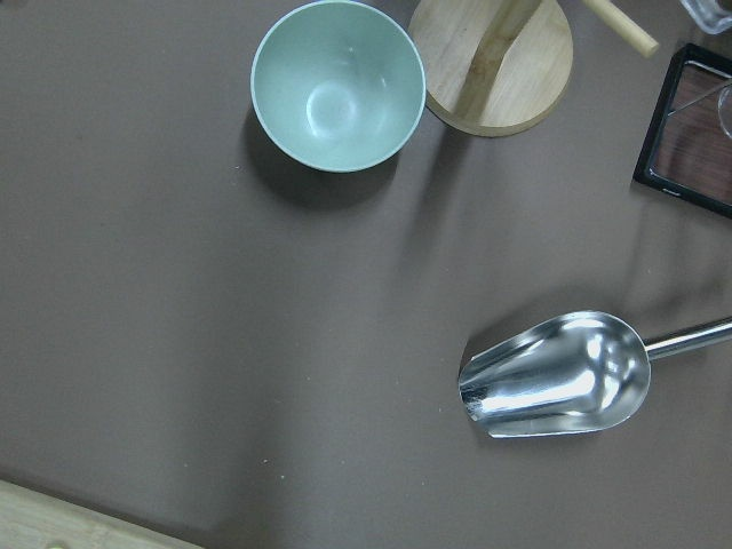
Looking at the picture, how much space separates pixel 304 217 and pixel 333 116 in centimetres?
9.1

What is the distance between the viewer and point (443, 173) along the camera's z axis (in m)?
0.467

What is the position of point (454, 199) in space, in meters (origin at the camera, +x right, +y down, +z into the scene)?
(0.077, -0.065, 0.466)

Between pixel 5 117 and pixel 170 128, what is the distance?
136 mm

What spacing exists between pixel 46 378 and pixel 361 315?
0.262 m

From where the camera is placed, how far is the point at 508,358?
439 millimetres

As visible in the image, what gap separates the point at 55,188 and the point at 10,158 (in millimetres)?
44

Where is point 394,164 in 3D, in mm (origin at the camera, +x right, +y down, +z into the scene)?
(23, -95, 464)

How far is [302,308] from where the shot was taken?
1.476 feet

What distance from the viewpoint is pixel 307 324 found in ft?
1.474

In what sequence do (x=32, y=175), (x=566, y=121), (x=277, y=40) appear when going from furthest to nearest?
(x=566, y=121) > (x=32, y=175) > (x=277, y=40)

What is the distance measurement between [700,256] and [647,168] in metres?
0.096

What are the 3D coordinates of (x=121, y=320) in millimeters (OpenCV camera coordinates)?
(-203, 40, 437)

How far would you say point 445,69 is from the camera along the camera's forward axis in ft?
1.518

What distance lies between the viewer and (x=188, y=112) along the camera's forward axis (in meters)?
0.451

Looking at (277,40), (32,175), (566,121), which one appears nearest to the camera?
(277,40)

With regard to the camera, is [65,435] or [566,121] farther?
[566,121]

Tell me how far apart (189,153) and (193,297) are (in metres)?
0.123

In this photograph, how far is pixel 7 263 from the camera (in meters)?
0.432

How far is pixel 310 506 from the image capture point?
17.34 inches

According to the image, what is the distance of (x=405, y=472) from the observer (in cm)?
44.8

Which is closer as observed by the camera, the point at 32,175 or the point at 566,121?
the point at 32,175
